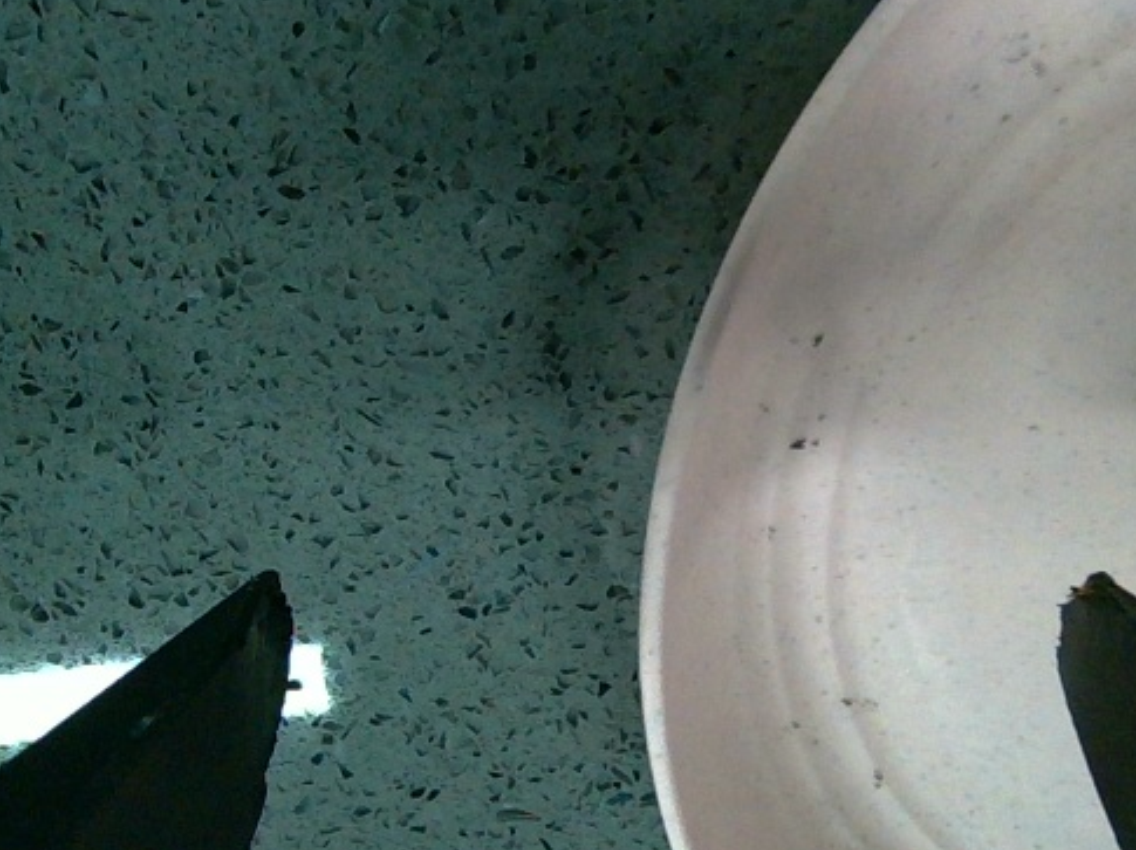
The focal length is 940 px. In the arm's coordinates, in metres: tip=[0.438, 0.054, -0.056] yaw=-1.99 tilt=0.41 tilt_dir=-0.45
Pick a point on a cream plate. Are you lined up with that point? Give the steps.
Cream plate: pixel (1015, 352)
Spot straight below the gripper: (667, 596)
Gap right in the picture ≈ 0.050 m
Gap up in the picture ≈ 0.028 m
Picture right, in the arm's axes = (cos(yaw), sin(yaw)) = (cos(-1.99), sin(-1.99)) = (-0.407, -0.913)
Picture up, in the arm's axes = (-sin(yaw), cos(yaw)) = (0.913, -0.407)
Move = gap right × picture right + gap up × picture up = 0.050 × (-0.407, -0.913) + 0.028 × (0.913, -0.407) = (0.005, -0.057) m
Target = tip + move = (0.438, 0.054) + (0.005, -0.057) = (0.443, -0.003) m
Length of the move = √(0.005² + (-0.057)²) = 0.057 m
Lined up (within 0.02 m)? 0.057 ≥ 0.02, so no
